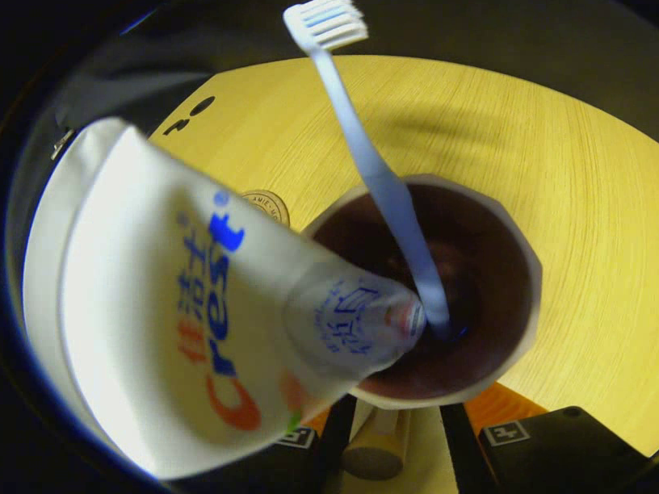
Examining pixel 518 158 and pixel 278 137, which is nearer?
pixel 518 158

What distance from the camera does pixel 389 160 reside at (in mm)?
198

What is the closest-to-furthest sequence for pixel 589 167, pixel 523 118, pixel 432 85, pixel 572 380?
1. pixel 572 380
2. pixel 589 167
3. pixel 523 118
4. pixel 432 85

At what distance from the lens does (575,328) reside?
0.110m

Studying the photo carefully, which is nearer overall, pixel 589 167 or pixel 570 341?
pixel 570 341

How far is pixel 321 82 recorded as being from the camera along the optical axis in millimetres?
267

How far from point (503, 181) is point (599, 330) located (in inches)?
6.10

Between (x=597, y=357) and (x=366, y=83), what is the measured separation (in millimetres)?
374

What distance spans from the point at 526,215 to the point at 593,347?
0.129m

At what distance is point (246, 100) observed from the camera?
307 millimetres

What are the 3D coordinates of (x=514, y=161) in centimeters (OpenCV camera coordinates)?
(14.4, -8.2, 16.1)

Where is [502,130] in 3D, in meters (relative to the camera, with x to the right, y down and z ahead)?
(0.146, -0.122, 0.172)

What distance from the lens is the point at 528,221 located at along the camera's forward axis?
5.73 inches

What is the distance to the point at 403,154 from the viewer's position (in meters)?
0.196

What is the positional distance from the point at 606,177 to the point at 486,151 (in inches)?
5.04

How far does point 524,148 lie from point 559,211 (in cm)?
7.1

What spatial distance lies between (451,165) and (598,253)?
146 millimetres

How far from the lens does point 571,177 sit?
0.139 m

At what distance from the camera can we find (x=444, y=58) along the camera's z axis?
0.683ft

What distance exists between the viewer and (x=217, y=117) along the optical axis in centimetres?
31.8

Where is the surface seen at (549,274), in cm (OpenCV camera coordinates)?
(14.7, 2.1, 13.0)

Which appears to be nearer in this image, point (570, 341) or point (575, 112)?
point (570, 341)

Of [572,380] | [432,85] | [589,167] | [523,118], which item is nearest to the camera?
[572,380]
